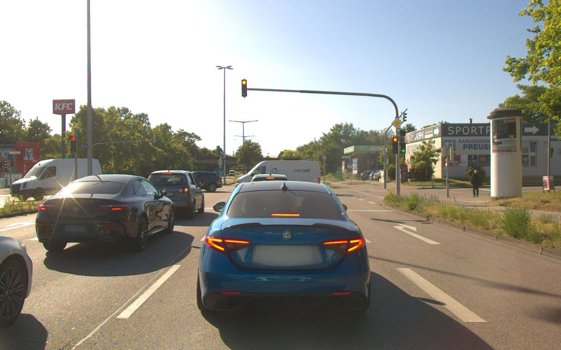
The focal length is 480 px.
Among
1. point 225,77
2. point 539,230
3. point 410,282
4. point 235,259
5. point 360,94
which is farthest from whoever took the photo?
point 225,77

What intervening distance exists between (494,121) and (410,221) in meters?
9.46

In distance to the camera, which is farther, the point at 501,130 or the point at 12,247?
the point at 501,130

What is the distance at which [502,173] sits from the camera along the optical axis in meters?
22.5

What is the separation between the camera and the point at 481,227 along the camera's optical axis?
43.1 feet

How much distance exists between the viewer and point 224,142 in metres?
61.3

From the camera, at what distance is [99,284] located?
21.4 feet

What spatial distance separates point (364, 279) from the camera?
4597 mm

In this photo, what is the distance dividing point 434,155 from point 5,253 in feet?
172

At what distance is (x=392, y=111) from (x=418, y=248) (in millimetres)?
15304

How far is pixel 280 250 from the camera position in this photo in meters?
4.62

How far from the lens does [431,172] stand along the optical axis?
54.5 m

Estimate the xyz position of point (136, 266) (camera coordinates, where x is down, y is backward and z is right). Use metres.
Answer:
(1.44, -7.97, -2.37)

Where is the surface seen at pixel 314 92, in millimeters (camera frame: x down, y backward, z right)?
(-4035, -24716, 1761)

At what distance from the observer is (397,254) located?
943cm

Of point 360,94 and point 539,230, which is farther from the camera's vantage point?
point 360,94

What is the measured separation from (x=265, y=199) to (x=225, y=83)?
5826 cm

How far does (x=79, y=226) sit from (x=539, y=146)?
57967 mm

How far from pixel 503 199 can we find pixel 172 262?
17.2 meters

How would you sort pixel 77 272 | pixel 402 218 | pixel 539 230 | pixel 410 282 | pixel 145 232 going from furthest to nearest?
pixel 402 218
pixel 539 230
pixel 145 232
pixel 77 272
pixel 410 282

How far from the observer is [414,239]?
11.6 meters

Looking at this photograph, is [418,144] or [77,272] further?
[418,144]

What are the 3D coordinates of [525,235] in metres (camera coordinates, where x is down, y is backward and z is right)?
(1.32, -10.89, 5.56)
